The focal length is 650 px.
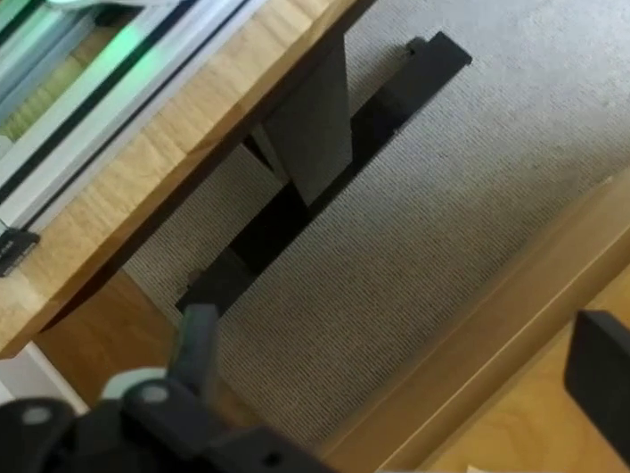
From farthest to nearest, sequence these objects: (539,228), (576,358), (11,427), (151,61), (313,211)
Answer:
(539,228) > (313,211) > (151,61) > (576,358) > (11,427)

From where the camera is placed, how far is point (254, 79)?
0.43 meters

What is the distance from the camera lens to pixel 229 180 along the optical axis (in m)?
1.21

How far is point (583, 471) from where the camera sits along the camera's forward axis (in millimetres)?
358

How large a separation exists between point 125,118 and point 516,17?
953mm

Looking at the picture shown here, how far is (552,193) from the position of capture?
44.89 inches

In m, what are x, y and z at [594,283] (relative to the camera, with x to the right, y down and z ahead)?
(0.163, 0.028, 0.395)

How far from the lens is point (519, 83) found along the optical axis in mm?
1168

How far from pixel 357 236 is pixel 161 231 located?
14.53 inches

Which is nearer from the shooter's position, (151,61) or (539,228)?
(151,61)

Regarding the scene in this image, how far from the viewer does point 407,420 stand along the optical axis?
47.6 cm

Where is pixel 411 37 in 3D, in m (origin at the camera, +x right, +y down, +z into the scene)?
(0.169, -0.354, 1.195)

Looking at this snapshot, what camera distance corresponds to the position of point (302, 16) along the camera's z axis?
43.8 centimetres

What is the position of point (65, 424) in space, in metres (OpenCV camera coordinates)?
(-0.040, 0.030, 0.102)

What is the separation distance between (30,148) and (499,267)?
88.3 centimetres

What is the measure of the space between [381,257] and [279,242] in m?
0.20

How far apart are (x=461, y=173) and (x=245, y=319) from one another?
45.6cm

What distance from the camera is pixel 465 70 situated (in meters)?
1.18

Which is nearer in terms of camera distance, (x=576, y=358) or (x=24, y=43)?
(x=576, y=358)

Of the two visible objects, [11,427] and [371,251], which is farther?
[371,251]

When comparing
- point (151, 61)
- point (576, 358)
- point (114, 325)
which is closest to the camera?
point (576, 358)

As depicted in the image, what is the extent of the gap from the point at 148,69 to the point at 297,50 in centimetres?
10.3

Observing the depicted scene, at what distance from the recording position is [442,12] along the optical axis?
3.923 ft
